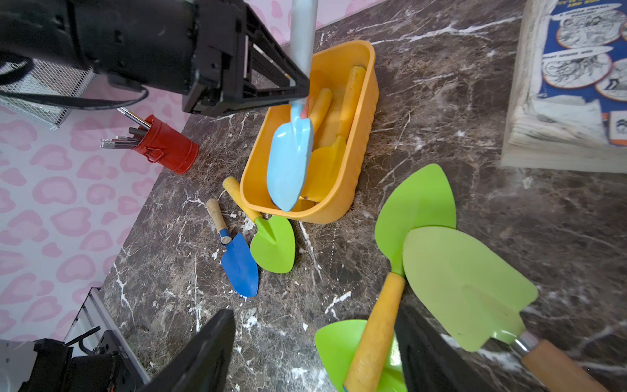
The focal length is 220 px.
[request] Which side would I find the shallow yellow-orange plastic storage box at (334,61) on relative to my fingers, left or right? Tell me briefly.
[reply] Confirmed: right.
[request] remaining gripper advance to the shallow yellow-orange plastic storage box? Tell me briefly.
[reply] Looks like 12.7 in.
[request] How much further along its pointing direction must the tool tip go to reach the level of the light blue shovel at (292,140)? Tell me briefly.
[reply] Roughly 6.8 in.
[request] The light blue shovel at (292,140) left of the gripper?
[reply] yep
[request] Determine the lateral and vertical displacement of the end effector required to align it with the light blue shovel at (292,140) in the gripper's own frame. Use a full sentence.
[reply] Move the gripper 0.8 in to the left and 1.3 in up.
